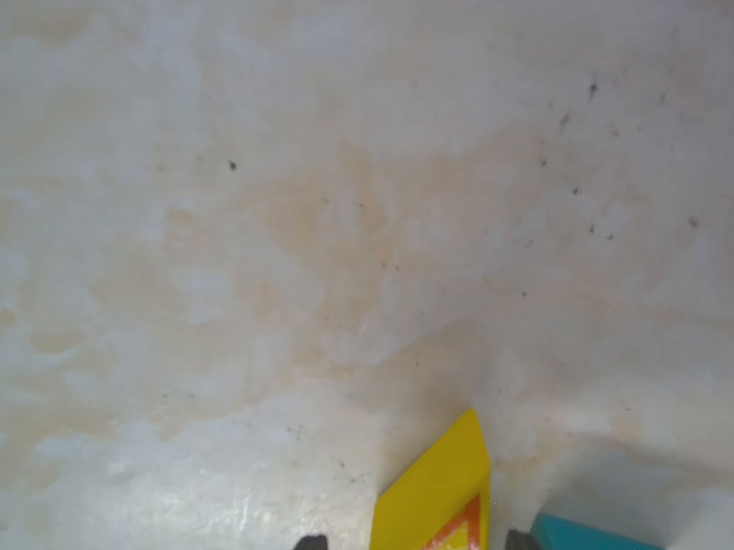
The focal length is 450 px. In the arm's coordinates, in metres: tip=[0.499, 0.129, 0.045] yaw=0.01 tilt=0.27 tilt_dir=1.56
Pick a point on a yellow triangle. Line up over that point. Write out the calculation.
Yellow triangle: at (433, 488)
Where the gripper would land: (422, 526)
Gap right in the picture ≈ 0.003 m
Gap up in the picture ≈ 0.003 m
Picture right, in the arm's axes = (cos(yaw), sin(yaw)) = (cos(0.01), sin(0.01)) = (1.000, 0.010)
Picture up, in the arm's axes = (-sin(yaw), cos(yaw)) = (-0.010, 1.000)
Move = gap right * picture right + gap up * picture up = 0.003 * (1.000, 0.010) + 0.003 * (-0.010, 1.000) = (0.003, 0.003) m
New position = tip + move = (0.499, 0.129) + (0.003, 0.003) = (0.502, 0.132) m
Length of the move = sqrt(0.003^2 + 0.003^2) = 0.004 m
Lined up before moving (within 0.02 m)? 0.004 < 0.02, so yes
